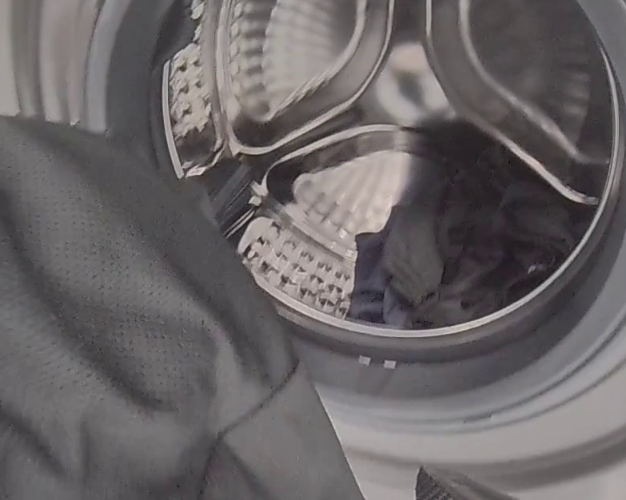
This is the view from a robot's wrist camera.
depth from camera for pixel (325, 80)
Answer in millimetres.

459 mm

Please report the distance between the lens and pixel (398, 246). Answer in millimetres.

346 mm

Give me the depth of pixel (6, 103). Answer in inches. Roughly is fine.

10 in

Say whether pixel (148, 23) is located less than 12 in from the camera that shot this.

yes

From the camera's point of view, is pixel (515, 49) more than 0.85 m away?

no

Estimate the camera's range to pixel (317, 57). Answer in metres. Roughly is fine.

0.45 m

